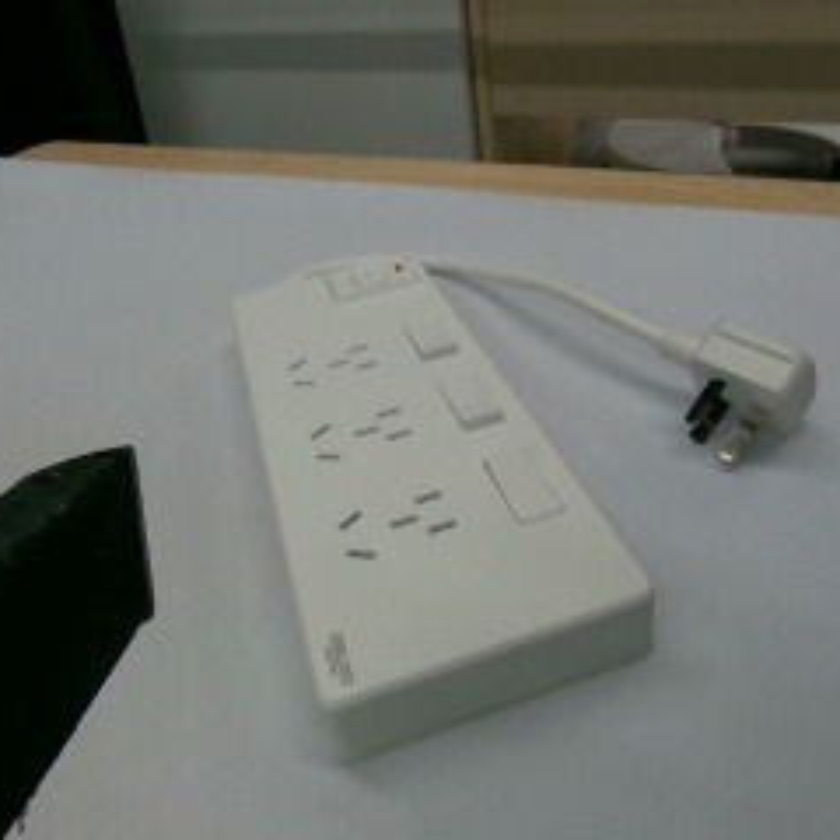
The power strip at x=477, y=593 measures 8 centimeters across.
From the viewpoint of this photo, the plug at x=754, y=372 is 24 centimeters away.
